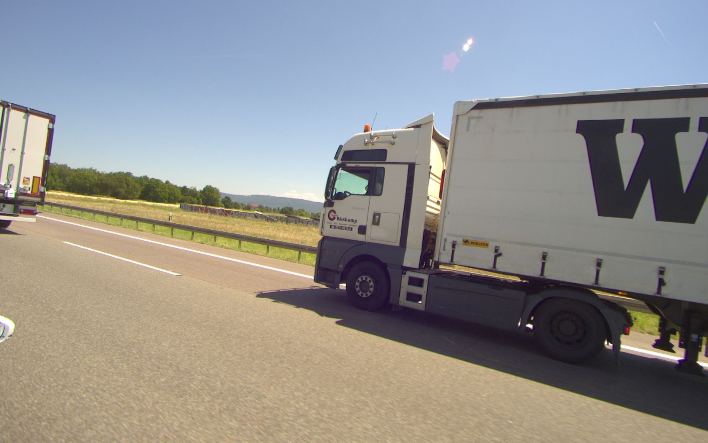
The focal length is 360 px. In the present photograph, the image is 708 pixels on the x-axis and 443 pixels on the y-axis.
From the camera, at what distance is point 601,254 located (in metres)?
5.34

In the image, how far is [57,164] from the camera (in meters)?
11.8

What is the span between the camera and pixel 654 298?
17.7 feet

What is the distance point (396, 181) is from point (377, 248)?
52.9 inches

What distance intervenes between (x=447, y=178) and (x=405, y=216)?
3.45 ft

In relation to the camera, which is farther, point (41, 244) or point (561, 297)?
point (41, 244)

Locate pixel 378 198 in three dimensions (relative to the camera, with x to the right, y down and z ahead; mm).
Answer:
(479, -659, 7517)

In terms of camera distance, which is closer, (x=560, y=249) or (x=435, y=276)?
(x=560, y=249)

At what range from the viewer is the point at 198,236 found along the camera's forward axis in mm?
24279

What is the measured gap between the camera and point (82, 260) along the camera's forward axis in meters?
8.94

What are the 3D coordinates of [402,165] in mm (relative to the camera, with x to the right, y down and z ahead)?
(930, -1255, 7239)

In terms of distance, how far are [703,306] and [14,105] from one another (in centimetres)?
1659

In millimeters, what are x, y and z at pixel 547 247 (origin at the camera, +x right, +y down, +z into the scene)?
(2998, 251, 5702)

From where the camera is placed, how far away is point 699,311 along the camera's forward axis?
5.12 metres

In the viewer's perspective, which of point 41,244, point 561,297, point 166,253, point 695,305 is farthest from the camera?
point 166,253

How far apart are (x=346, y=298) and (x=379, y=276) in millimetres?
1388

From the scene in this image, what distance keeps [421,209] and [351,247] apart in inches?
66.2

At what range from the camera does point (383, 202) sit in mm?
7360

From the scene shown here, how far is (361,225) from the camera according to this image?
25.0 ft

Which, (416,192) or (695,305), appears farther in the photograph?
(416,192)

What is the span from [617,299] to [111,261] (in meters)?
11.4

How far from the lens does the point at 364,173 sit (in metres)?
7.28

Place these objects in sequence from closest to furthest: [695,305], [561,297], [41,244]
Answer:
[695,305]
[561,297]
[41,244]
